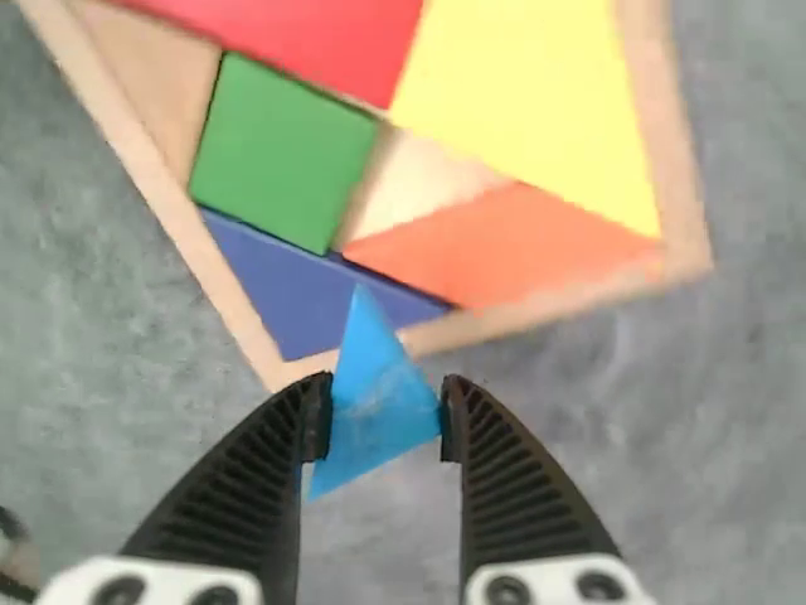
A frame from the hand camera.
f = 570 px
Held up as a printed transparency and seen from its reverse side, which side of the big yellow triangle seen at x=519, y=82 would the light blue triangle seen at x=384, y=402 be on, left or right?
right
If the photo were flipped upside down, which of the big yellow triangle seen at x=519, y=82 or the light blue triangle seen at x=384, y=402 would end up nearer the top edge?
the light blue triangle
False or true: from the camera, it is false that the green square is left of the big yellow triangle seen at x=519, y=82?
false
